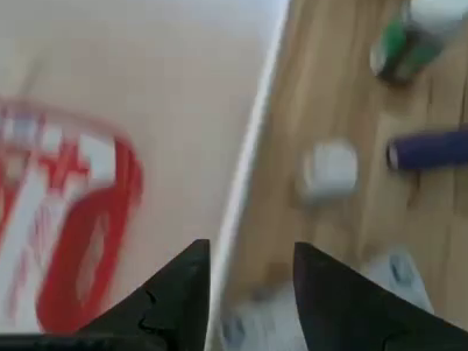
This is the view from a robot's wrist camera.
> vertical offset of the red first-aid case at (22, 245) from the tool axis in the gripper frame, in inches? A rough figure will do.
Down: 4 in
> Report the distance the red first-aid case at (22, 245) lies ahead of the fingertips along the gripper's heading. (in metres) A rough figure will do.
Approximately 0.19 m
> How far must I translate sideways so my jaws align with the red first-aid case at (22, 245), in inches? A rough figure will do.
Left: 7 in
